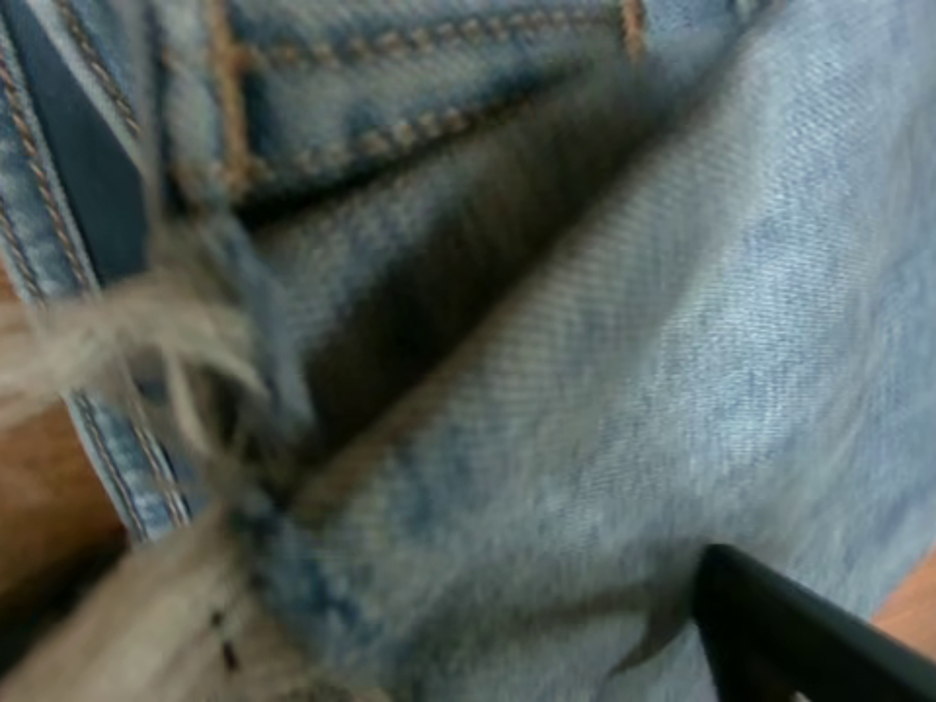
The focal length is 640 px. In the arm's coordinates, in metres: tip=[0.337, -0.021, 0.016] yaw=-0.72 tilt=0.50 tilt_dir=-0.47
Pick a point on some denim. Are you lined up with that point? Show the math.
Denim: pixel (453, 234)
Where the gripper would land: (407, 576)
Error right in the picture ~ 0.014 m
Error up in the picture ~ 0.048 m
Picture right, in the arm's axes = (cos(yaw), sin(yaw)) = (cos(-0.72), sin(-0.72)) = (0.752, -0.659)
Picture up, in the arm's axes = (-sin(yaw), cos(yaw)) = (0.659, 0.752)
Move = error right * picture right + error up * picture up = 0.014 * (0.752, -0.659) + 0.048 * (0.659, 0.752) = (0.042, 0.027) m
Goal = tip + move = (0.337, -0.021) + (0.042, 0.027) = (0.379, 0.006) m
Length of the move = sqrt(0.042**2 + 0.027**2) = 0.050 m
Lined up (within 0.02 m)? 0.050 >= 0.02, so no
